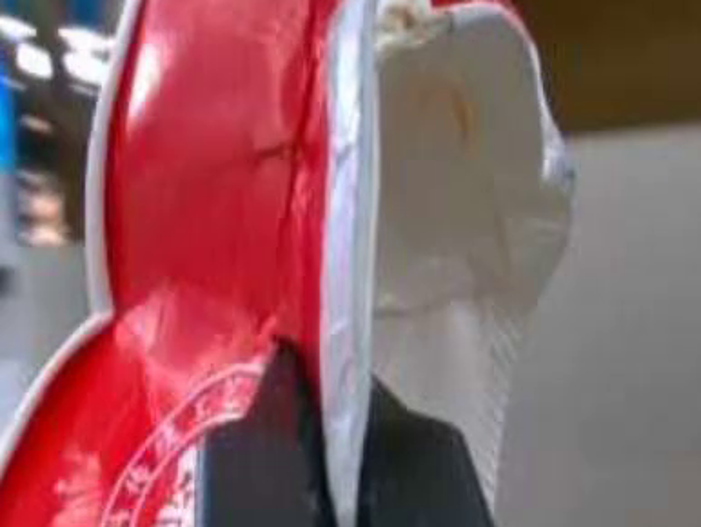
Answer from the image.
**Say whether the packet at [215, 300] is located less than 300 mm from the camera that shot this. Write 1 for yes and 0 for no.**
1

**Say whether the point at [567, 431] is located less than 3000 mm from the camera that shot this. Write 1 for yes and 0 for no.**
1

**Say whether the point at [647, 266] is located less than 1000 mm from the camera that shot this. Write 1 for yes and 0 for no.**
0

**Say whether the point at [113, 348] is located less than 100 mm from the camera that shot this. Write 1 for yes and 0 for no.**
0

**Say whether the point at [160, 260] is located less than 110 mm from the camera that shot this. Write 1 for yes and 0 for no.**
0

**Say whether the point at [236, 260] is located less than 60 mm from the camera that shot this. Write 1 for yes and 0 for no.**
0

